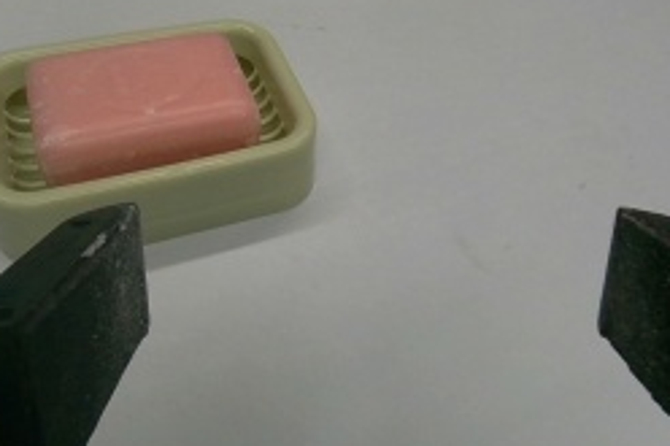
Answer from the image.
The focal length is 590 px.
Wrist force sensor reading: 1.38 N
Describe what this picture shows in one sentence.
A pink bar of soap sits in a pale green soap dish on a white surface, with two dark gripper fingers at the sides of the view.
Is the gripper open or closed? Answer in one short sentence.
The gripper is open.
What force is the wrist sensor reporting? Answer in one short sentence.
The wrist sensor is reporting a force of 1.38 N.
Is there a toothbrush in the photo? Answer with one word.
No
